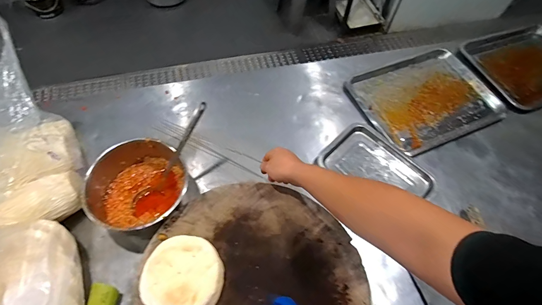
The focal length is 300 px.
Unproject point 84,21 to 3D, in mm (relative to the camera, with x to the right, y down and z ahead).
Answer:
(-1341, -942, 2188)

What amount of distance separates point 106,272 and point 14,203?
21.4 centimetres

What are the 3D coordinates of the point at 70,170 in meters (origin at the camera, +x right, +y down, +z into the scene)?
(-0.419, 0.038, 0.635)

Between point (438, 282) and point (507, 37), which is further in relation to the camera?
point (507, 37)

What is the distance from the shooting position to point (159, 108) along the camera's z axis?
0.807 m

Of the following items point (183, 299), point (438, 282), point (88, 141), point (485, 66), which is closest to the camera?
point (438, 282)

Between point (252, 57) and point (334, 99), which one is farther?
point (252, 57)

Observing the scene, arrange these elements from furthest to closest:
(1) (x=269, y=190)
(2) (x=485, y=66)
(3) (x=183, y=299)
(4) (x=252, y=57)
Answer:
(4) (x=252, y=57), (2) (x=485, y=66), (1) (x=269, y=190), (3) (x=183, y=299)

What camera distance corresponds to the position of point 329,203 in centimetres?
48.0

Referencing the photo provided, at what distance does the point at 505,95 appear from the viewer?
90.7 cm

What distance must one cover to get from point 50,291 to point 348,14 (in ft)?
7.005

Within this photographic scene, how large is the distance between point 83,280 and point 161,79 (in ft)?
4.978

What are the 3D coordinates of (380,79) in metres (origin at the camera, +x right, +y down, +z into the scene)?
(0.328, -0.219, 0.913)

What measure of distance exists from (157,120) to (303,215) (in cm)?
45.2

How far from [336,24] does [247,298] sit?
2126 millimetres

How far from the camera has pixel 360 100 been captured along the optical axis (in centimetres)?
85.1

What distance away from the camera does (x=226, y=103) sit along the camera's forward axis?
0.854 metres

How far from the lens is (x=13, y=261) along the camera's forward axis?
52.7 cm

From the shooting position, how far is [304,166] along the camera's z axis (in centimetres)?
54.2

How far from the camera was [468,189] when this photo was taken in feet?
2.446

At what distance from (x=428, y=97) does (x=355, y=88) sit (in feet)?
0.733

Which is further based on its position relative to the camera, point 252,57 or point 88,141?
point 252,57

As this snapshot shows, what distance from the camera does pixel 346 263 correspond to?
0.567 metres
